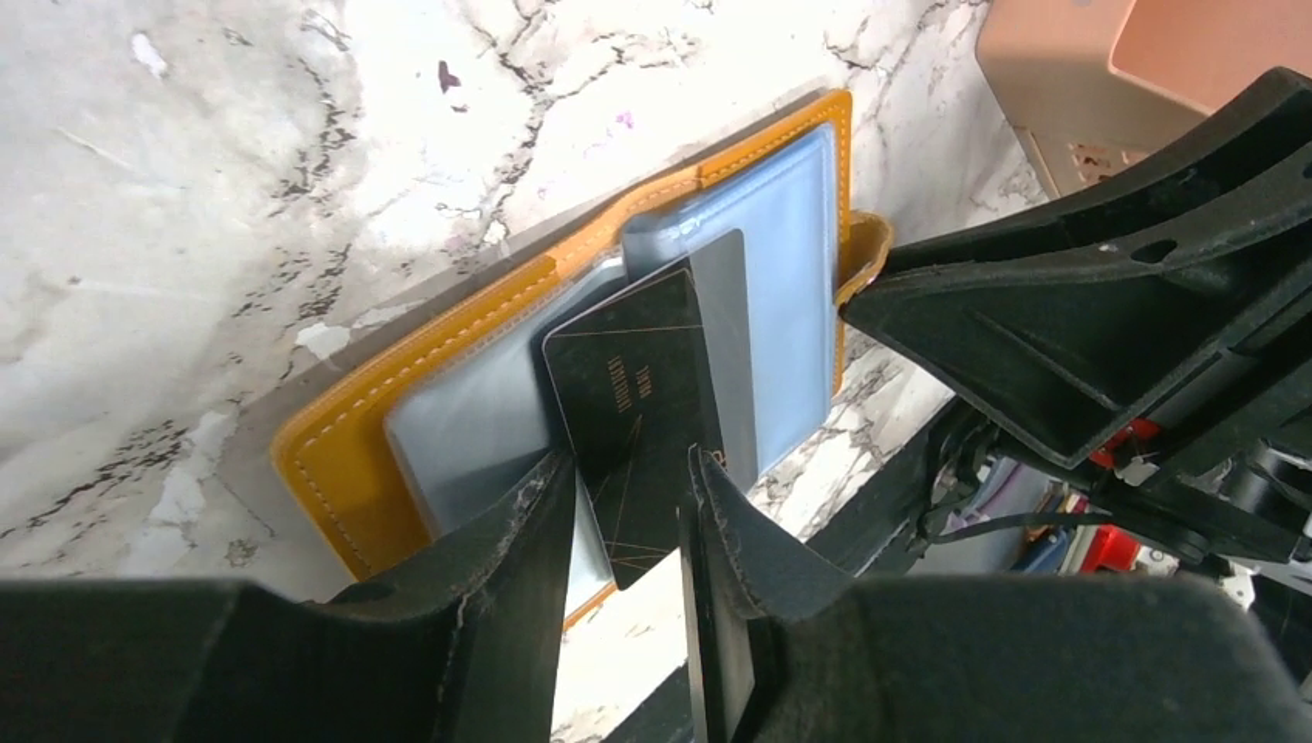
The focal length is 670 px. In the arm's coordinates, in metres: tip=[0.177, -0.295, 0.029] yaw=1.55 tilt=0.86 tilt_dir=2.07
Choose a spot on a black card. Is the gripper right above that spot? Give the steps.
Black card: at (625, 355)
Spot straight below the gripper: (618, 458)
Error right in the image ≈ 0.002 m
Error up in the image ≈ 0.025 m
Image right, in the arm's axes = (cos(yaw), sin(yaw)) = (cos(1.55), sin(1.55)) = (0.021, 1.000)
Image up, in the arm's axes = (-sin(yaw), cos(yaw)) = (-1.000, 0.021)
Move = error right × image right + error up × image up = 0.002 × (0.021, 1.000) + 0.025 × (-1.000, 0.021) = (-0.025, 0.003) m
Target = tip + move = (0.177, -0.295) + (-0.025, 0.003) = (0.152, -0.292) m
Distance to move = √((-0.025)² + 0.003²) = 0.025 m
Lined up (within 0.02 m)? 0.025 ≥ 0.02, so no
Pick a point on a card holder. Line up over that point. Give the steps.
Card holder: at (330, 449)
Spot straight below the gripper: (618, 458)
Error right in the image ≈ -0.056 m
Error up in the image ≈ 0.026 m
Image right, in the arm's axes = (cos(yaw), sin(yaw)) = (cos(1.55), sin(1.55)) = (0.021, 1.000)
Image up, in the arm's axes = (-sin(yaw), cos(yaw)) = (-1.000, 0.021)
Move = error right × image right + error up × image up = -0.056 × (0.021, 1.000) + 0.026 × (-1.000, 0.021) = (-0.027, -0.055) m
Target = tip + move = (0.177, -0.295) + (-0.027, -0.055) = (0.150, -0.350) m
Distance to move = √((-0.027)² + (-0.055)²) = 0.061 m
Lined up already (within 0.02 m)? 0.061 ≥ 0.02, so no
